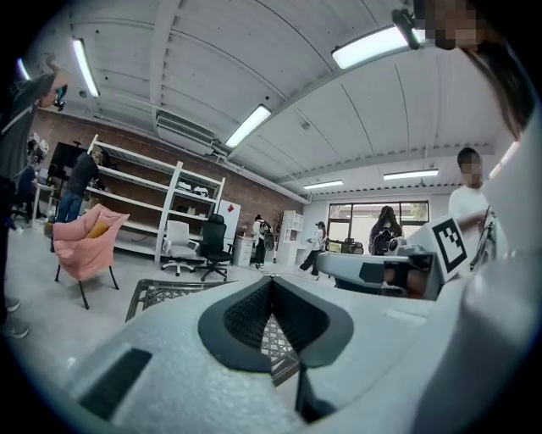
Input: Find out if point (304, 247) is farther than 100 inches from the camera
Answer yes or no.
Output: Yes
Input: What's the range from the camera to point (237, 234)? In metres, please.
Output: 3.640 metres
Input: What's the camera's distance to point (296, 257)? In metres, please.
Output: 4.854 metres
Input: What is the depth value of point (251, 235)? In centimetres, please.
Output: 393.6 centimetres
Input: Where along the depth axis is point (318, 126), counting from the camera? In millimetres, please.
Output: 1891 millimetres
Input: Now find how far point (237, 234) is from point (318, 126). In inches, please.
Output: 129.6 inches
